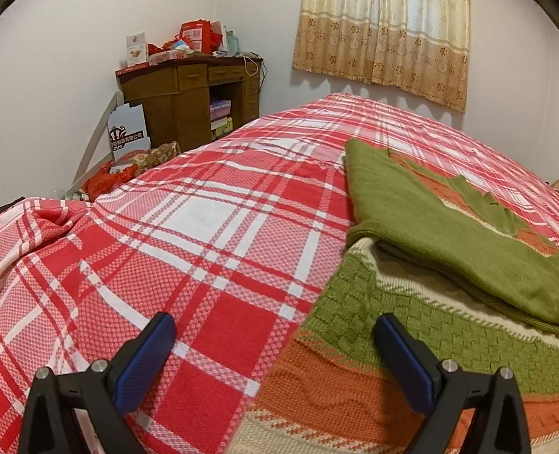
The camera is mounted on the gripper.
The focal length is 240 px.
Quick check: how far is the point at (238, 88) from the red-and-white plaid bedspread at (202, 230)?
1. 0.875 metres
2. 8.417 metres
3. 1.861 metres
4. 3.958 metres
3. 1.861 metres

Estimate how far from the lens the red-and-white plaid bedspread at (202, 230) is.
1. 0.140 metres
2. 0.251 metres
1. 0.140 metres

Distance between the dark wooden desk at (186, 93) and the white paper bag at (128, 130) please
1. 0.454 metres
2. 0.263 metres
1. 0.454 metres

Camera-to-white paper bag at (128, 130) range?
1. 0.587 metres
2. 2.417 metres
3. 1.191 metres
3. 1.191 metres

